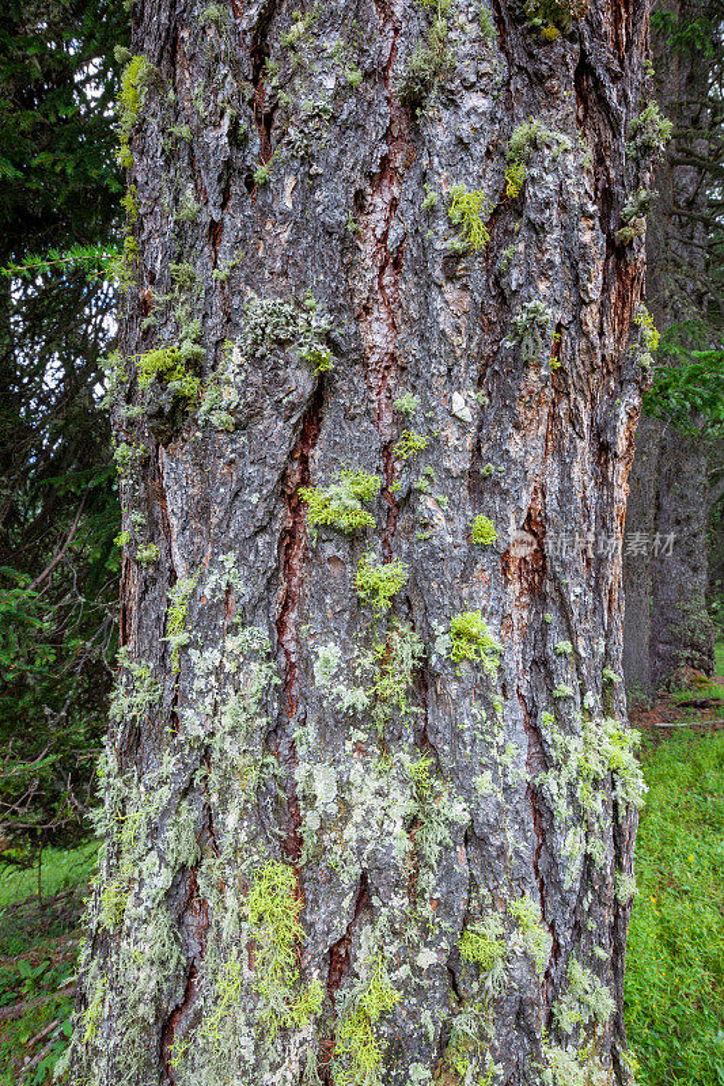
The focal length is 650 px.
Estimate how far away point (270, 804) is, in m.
0.756
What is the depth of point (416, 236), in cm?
77.4
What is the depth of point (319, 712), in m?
0.761
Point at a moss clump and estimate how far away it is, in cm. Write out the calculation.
Pixel: (280, 948)
Endpoints: (269, 861), (290, 1026)
Apparent size = √((290 - 269)² + (1026 - 861)²) = 166 px
Physical size ≈ 19.0 cm
Distance = focal length · physical size / apparent size = 650 · 19.0 / 166 = 74.4 cm
